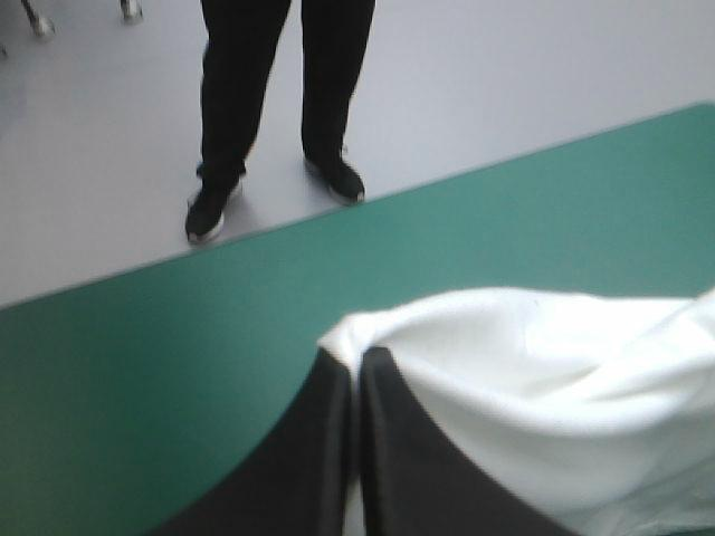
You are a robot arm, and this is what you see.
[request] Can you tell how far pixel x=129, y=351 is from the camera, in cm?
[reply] It's roughly 57.9 centimeters from the lens.
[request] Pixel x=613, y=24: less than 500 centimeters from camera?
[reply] Yes.
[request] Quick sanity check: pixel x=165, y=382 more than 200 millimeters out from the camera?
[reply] Yes.
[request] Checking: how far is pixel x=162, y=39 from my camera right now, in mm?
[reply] It's 2245 millimeters away.
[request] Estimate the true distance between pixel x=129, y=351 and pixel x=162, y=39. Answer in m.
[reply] Approximately 1.979 meters.
